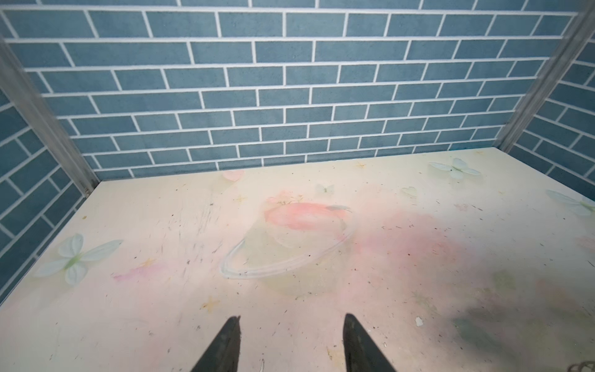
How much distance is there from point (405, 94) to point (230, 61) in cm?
42.2

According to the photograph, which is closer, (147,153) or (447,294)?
(447,294)

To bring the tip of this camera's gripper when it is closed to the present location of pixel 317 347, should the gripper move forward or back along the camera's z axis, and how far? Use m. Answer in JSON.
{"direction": "forward", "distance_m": 0.157}

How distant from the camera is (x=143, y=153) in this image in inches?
19.41

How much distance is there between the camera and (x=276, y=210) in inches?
16.51

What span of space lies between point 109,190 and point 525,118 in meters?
1.078

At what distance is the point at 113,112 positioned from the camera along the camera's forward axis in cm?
43.5

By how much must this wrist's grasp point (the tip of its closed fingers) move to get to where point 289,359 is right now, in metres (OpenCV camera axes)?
(-0.001, 0.124, 0.148)

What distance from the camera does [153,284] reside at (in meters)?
0.307

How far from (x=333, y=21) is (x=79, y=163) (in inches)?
24.16

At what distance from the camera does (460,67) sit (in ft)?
1.648

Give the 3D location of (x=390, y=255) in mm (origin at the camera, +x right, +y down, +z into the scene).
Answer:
(166, 88, 349)

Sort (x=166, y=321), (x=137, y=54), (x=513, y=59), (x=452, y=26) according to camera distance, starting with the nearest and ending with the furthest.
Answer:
(x=166, y=321) < (x=137, y=54) < (x=452, y=26) < (x=513, y=59)

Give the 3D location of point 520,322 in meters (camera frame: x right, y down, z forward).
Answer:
(0.307, 0.153, 0.277)

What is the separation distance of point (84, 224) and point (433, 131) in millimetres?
850

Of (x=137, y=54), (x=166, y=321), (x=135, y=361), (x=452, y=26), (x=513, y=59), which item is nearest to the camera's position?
(x=135, y=361)

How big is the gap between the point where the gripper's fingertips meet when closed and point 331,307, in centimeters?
21.8

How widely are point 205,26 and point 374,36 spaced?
0.336 metres

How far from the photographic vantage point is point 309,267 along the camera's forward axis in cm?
33.0

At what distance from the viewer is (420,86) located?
0.515 metres

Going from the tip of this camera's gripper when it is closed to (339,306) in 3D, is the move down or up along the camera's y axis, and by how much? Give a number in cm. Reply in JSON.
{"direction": "down", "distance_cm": 8.7}

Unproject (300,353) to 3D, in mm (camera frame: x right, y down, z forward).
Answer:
(12, 171, 247)

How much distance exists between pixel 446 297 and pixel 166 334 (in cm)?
38.1

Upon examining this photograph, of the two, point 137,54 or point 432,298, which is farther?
point 137,54

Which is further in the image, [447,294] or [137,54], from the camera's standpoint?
[137,54]

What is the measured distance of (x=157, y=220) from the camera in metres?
0.398

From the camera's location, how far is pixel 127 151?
48.6 centimetres
